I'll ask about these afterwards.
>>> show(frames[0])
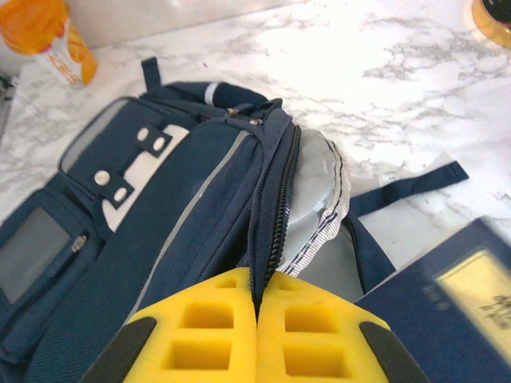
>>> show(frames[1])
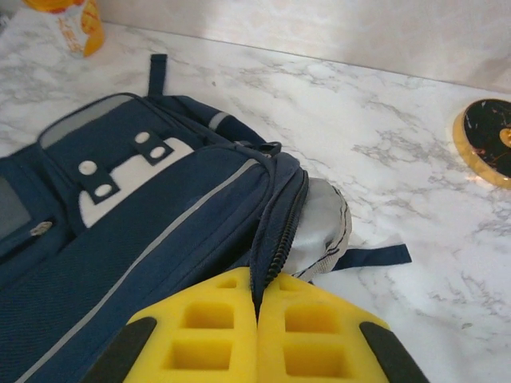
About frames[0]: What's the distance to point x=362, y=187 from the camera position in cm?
35.7 cm
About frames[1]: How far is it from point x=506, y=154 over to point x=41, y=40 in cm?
72.3 cm
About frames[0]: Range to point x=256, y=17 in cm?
49.4 cm
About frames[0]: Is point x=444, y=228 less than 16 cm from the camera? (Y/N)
N
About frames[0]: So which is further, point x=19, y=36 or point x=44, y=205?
point x=19, y=36
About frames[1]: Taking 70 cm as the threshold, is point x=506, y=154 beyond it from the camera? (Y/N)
N
